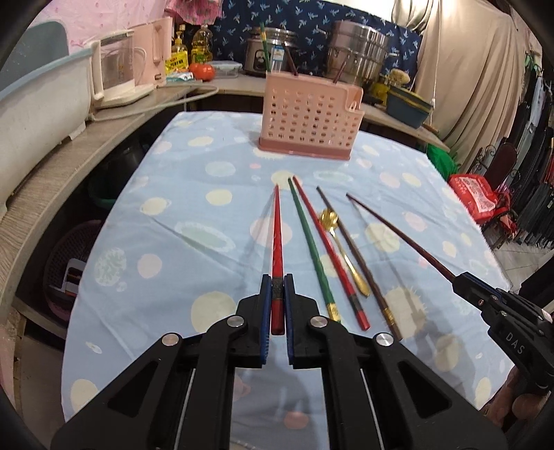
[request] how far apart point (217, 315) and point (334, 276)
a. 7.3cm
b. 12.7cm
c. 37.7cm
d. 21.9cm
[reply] b.
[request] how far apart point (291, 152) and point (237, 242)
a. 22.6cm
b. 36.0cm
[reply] a.
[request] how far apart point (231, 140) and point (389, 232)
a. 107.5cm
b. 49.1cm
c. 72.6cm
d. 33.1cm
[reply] d.
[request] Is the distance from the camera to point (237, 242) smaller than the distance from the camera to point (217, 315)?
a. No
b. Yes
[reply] a.
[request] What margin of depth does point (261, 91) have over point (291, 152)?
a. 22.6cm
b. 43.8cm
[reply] a.
